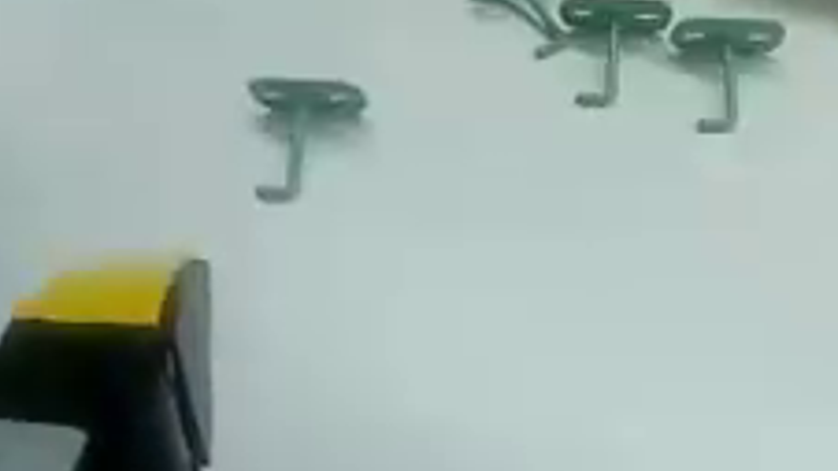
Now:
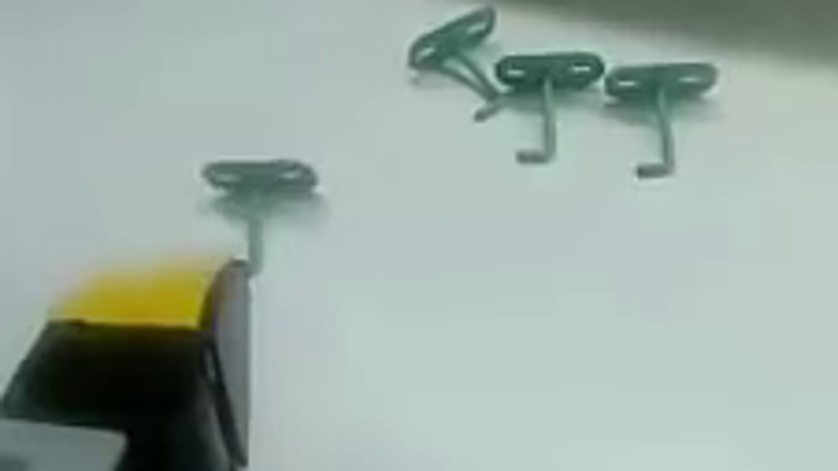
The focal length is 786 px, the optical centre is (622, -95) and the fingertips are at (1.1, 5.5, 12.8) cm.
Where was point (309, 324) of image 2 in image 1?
[347, 252]
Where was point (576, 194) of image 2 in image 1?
[632, 143]
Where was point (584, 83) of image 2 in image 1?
[649, 31]
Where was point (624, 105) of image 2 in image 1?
[689, 57]
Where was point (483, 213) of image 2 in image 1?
[535, 154]
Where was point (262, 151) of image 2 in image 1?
[312, 69]
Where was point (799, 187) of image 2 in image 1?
out of view
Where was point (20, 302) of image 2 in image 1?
[42, 213]
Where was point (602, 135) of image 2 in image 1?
[665, 85]
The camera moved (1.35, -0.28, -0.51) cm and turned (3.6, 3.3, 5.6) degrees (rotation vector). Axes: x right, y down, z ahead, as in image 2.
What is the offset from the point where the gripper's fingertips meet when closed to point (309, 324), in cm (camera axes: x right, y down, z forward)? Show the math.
Match in image 1: (347, 252)
Lens distortion: too large to triangulate
Depth by eye ~ 21.6 cm
Right of the camera ~ -10.3 cm
Down from the camera ~ 13.7 cm
From the fingertips = (right, down, depth) - fingertips = (-10.3, 13.7, 21.6) - (1.1, 5.5, 12.8) = (-11.4, 8.2, 8.8) cm
If I closed now, would that point be between the fingertips? no
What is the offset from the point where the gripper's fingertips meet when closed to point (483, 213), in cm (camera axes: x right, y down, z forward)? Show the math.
Match in image 1: (535, 154)
Lens distortion: too large to triangulate
Depth by eye ~ 26.3 cm
Right of the camera ~ -5.0 cm
Down from the camera ~ 11.0 cm
From the fingertips = (right, down, depth) - fingertips = (-5.0, 11.0, 26.3) - (1.1, 5.5, 12.8) = (-6.1, 5.5, 13.5) cm
If I closed now, would that point be between the fingertips? no
